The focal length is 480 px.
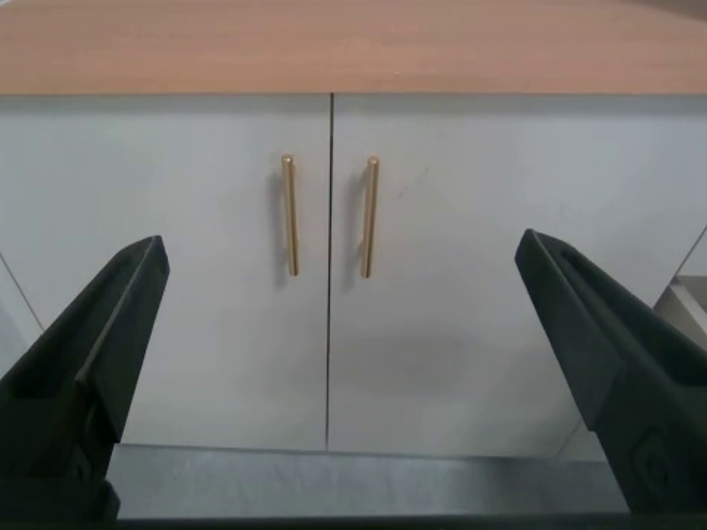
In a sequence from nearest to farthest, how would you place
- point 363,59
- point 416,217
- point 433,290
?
point 363,59, point 416,217, point 433,290

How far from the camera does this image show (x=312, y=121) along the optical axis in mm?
447

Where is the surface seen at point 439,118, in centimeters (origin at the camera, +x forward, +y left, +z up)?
(45.1, -7.8, 13.5)

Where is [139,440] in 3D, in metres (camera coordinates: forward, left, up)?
(0.835, 0.393, -0.322)

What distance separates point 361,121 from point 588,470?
2.910 feet

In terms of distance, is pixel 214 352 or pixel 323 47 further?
pixel 214 352

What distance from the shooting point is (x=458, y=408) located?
789 millimetres

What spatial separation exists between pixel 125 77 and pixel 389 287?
0.367 meters

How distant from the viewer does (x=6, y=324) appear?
0.614m

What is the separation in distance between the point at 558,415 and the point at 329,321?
0.438m

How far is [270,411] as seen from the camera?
782mm

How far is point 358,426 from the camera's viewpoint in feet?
2.694

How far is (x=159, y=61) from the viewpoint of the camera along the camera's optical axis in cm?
44.0

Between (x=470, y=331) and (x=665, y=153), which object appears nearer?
(x=665, y=153)

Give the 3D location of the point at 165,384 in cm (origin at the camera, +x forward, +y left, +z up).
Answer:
(72.4, 29.6, -18.9)

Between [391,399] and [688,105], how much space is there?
1.745 ft

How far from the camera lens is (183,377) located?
711 millimetres

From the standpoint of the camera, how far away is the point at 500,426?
826mm

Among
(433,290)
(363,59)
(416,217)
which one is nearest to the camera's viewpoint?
(363,59)

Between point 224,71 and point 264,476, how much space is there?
30.54 inches

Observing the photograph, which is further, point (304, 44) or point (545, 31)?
point (545, 31)

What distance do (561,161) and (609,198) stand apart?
0.077 meters

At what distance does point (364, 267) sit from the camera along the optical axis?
1.804 ft
